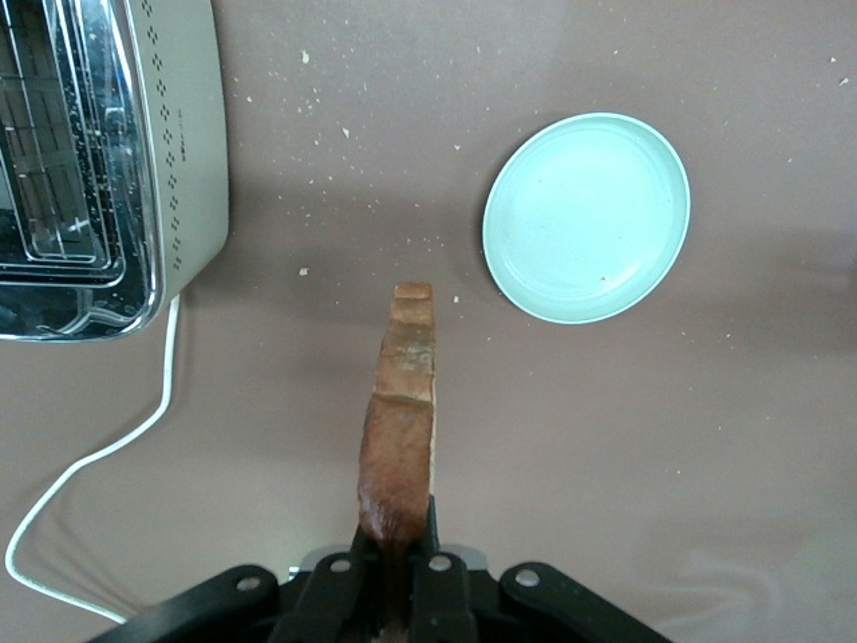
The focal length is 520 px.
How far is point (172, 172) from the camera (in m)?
0.314
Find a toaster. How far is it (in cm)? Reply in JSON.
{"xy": [114, 181], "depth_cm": 27.8}
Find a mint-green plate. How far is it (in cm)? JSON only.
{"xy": [587, 210], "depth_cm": 49.7}
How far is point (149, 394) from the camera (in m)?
0.534
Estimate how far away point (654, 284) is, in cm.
52.6
